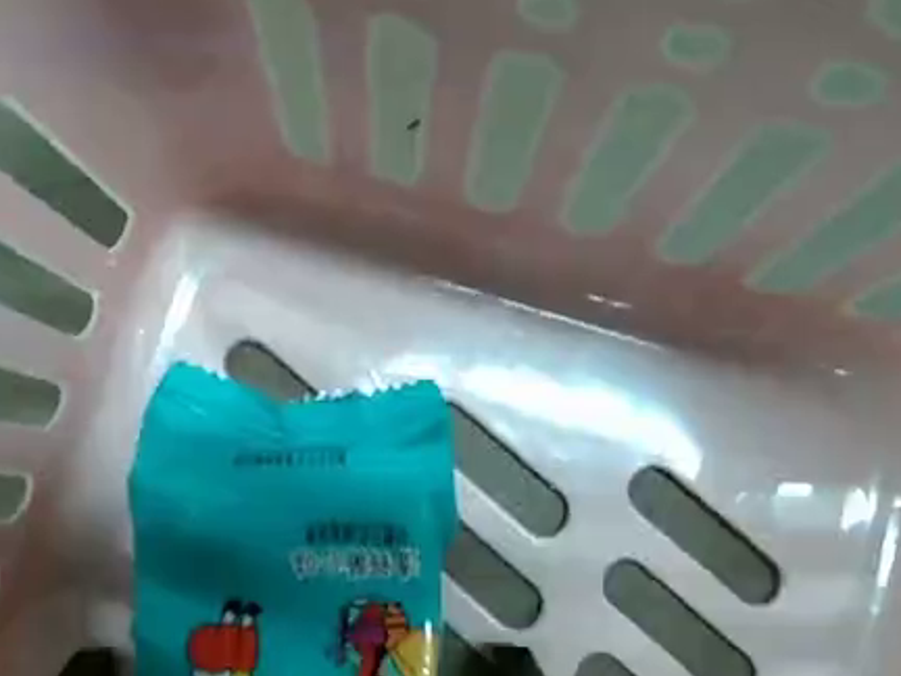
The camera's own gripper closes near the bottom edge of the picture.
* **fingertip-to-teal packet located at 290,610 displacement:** 0cm to the left, 2cm up, 3cm back
